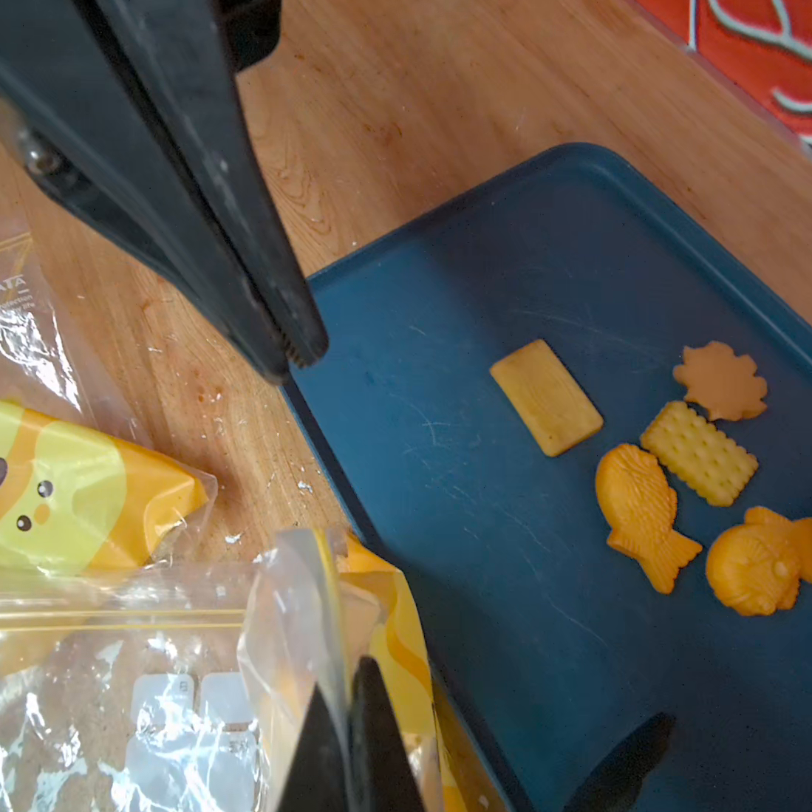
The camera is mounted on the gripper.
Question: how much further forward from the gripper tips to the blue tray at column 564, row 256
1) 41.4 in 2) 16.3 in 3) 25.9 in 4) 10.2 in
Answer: 4

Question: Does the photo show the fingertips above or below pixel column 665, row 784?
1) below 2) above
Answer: 2

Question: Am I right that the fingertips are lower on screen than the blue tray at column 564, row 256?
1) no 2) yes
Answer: 2

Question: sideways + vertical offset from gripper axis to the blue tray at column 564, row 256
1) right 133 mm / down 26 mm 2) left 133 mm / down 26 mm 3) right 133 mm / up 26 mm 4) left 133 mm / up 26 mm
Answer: 3

